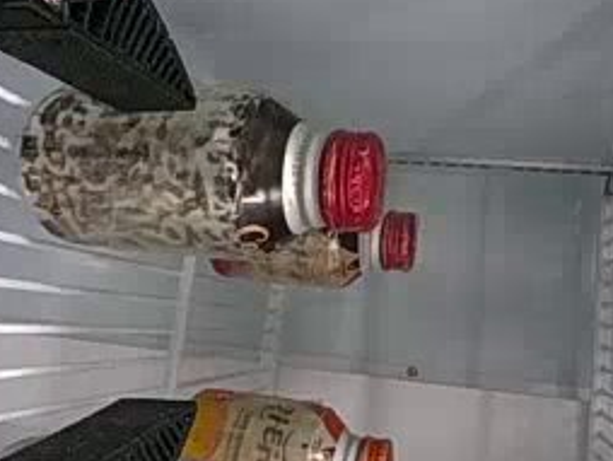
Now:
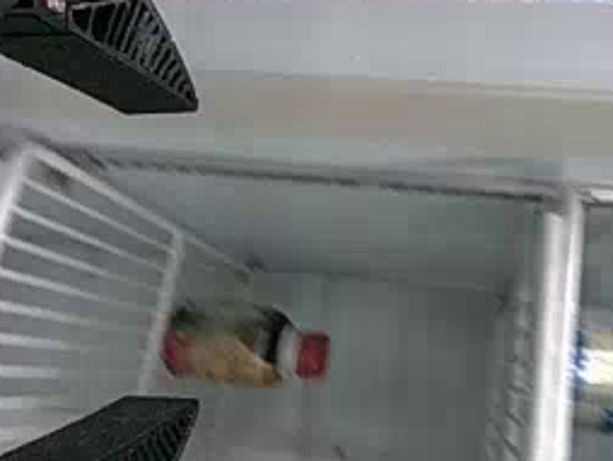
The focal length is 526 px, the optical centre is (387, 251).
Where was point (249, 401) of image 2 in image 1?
[302, 318]
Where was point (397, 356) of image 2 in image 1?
[476, 257]
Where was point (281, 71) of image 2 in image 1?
out of view
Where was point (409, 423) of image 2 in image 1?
[495, 334]
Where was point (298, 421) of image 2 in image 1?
[361, 338]
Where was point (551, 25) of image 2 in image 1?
out of view
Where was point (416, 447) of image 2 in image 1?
[505, 362]
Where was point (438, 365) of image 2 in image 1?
[527, 266]
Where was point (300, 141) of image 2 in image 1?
out of view
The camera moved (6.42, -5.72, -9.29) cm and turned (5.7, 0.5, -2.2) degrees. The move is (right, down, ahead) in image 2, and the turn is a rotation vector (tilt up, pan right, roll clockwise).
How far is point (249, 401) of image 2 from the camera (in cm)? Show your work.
Match in image 1: (302, 318)
Lens distortion: small
Corrected for the turn = (302, 318) rotated by (-5.7, -0.5, 2.2) degrees = (292, 369)
Shift in x = 292 - 249 = 43 px
Pixels from centre = 292 - 387 = -95 px
Depth = (focal length × move right - pixels from centre × move ahead) / shift = (526 × 6.42 - (-95) × (-9.29)) / 43 = (3376.92 - 882.55) / 43 = 2494.37 / 43 = 58.0 cm
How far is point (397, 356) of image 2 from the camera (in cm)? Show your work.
Match in image 1: (476, 257)
Lens distortion: small
Corrected for the turn = (476, 257) rotated by (-5.7, -0.5, 2.2) degrees = (471, 313)
Shift in x = 471 - 397 = 74 px
Pixels from centre = 471 - 387 = 84 px
Depth = (focal length × move right - pixels from centre × move ahead) / shift = (526 × 6.42 - 84 × (-9.29)) / 74 = (3376.92 - (-780.36)) / 74 = 4157.28 / 74 = 56.2 cm
